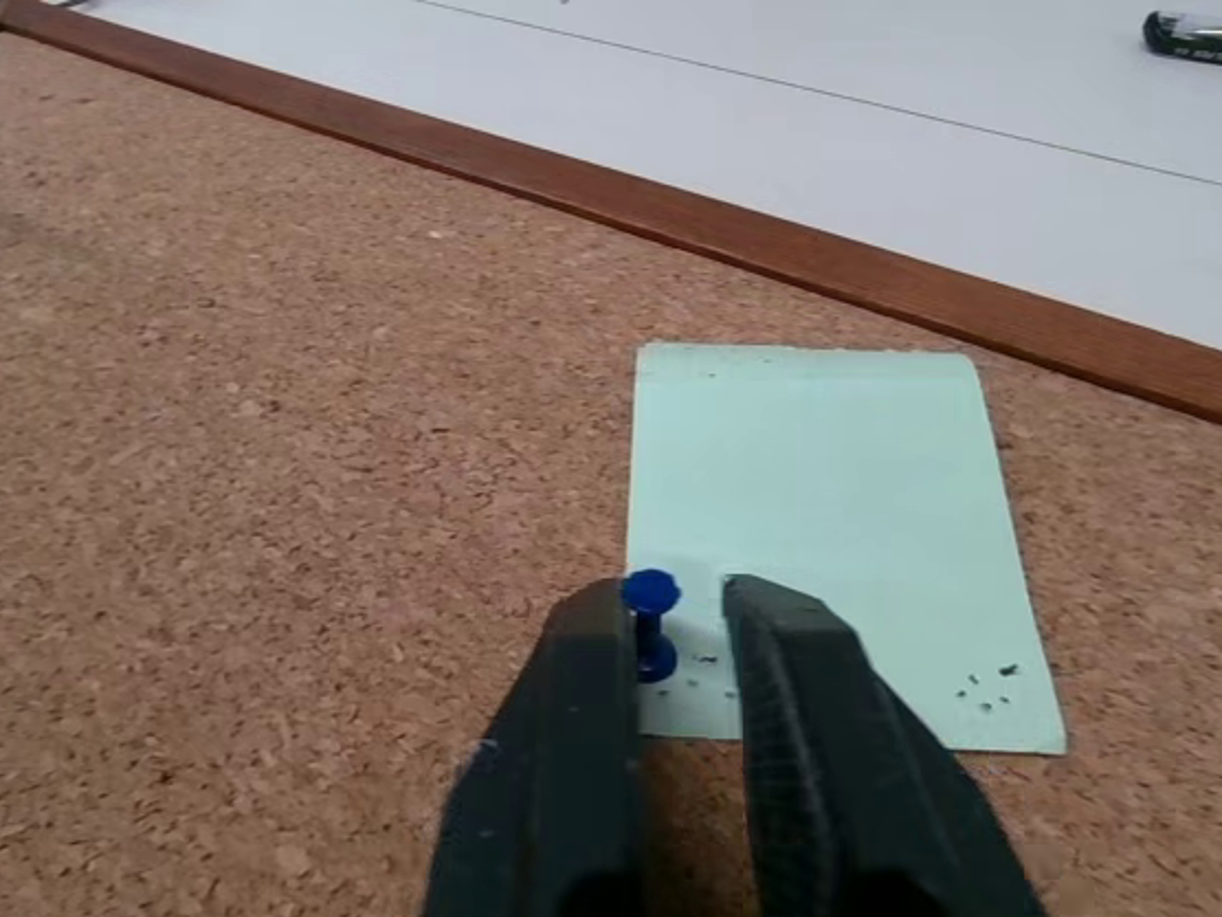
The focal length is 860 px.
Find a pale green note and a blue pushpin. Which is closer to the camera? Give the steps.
Pale green note: pixel (845, 531), depth ~ 11.6 cm
Blue pushpin: pixel (647, 601), depth ~ 9.3 cm
Comparison: 9.3 < 11.6
Closer to the camera: blue pushpin
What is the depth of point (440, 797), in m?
0.091
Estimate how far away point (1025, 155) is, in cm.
21.9
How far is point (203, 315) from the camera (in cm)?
15.2
